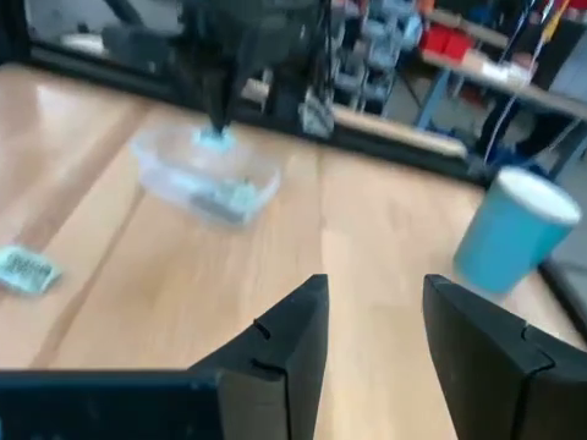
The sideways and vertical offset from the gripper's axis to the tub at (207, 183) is 13.7 cm to the left and 4.5 cm down.
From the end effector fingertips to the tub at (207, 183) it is 31.3 cm.
